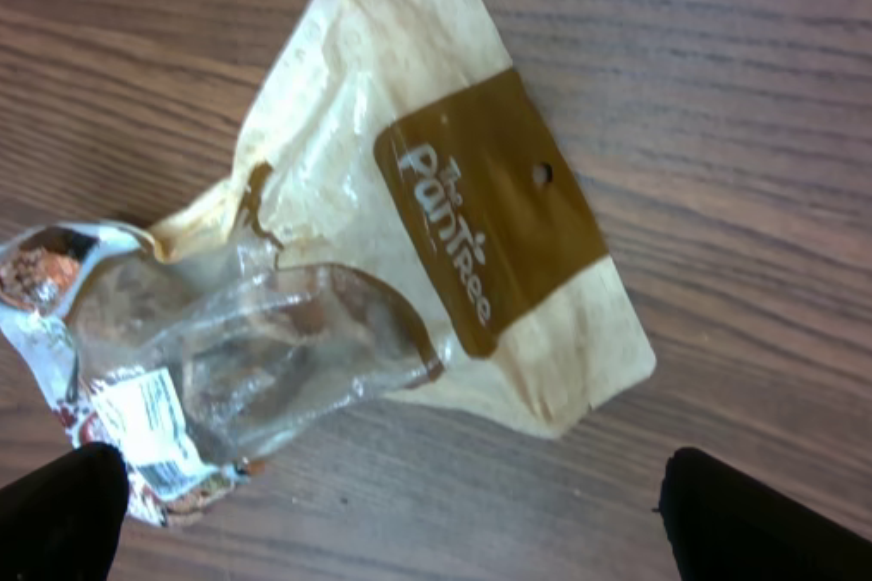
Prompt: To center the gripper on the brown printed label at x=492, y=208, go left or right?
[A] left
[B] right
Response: B

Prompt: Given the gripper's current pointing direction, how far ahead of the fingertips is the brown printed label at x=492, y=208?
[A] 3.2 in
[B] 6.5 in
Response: A

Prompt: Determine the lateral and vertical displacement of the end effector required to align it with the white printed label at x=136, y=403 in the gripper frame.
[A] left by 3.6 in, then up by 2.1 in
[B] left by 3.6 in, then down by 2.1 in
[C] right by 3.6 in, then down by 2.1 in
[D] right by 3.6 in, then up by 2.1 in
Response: B

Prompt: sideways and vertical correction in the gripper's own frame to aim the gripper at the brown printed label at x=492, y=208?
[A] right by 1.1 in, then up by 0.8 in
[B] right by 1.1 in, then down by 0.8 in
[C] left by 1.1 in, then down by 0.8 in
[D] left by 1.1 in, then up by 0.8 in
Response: A

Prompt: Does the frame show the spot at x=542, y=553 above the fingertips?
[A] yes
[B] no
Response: B

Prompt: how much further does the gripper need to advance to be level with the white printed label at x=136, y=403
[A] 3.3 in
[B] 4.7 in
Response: A

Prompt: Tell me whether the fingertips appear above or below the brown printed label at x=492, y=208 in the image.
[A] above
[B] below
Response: B

